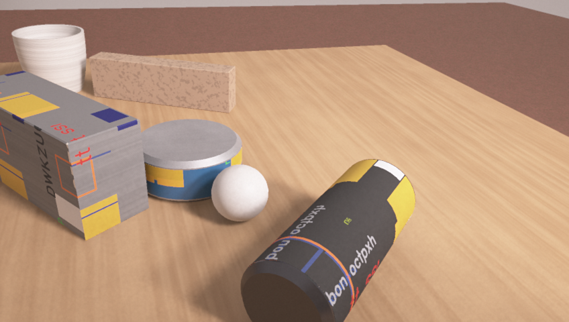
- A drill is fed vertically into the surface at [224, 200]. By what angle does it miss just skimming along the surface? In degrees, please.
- ~13 deg
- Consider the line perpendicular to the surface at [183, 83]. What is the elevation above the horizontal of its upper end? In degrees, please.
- ~0 deg
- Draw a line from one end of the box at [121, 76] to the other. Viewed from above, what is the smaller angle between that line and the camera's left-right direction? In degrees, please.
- ~12 deg
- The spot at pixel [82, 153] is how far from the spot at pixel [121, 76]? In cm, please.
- ~25 cm
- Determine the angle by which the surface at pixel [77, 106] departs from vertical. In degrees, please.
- ~90 deg
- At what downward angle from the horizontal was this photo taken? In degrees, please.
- ~28 deg
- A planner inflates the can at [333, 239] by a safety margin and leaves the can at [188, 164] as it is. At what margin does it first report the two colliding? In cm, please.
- ~8 cm
